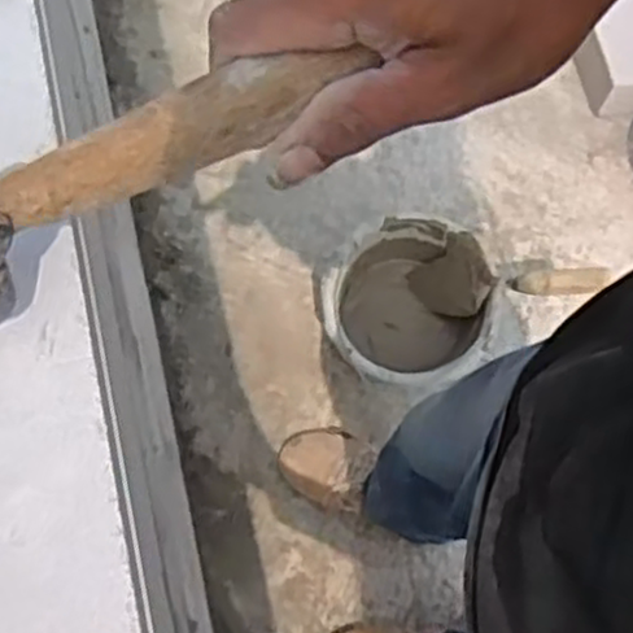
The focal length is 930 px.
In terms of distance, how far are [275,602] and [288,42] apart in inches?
42.67

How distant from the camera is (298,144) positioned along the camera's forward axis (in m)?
0.323

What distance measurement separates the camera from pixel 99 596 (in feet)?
1.020

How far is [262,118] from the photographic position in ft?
1.030

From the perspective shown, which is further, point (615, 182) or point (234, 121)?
point (615, 182)

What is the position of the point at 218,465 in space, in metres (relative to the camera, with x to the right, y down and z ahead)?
(-0.142, 0.215, 1.337)

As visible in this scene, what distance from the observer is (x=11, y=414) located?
329 mm

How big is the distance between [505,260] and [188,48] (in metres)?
0.632

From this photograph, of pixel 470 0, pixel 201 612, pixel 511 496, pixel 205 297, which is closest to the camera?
pixel 470 0

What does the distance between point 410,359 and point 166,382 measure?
357mm

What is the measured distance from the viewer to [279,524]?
1323 mm

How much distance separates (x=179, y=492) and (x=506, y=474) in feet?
2.803

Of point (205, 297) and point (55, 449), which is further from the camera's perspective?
point (205, 297)

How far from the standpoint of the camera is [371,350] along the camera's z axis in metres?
1.338

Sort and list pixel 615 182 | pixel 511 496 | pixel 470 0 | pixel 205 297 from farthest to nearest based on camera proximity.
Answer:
1. pixel 615 182
2. pixel 205 297
3. pixel 511 496
4. pixel 470 0

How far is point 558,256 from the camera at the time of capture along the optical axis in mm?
1512

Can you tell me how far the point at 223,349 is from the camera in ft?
4.607

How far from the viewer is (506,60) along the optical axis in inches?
12.37

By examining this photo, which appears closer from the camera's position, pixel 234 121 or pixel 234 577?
pixel 234 121

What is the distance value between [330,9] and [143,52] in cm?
132.2

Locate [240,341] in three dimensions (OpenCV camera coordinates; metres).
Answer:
(-0.116, 0.039, 1.413)

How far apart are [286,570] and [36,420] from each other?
102.2 cm

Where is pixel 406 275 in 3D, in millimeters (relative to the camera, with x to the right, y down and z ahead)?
(132, -60, 1373)
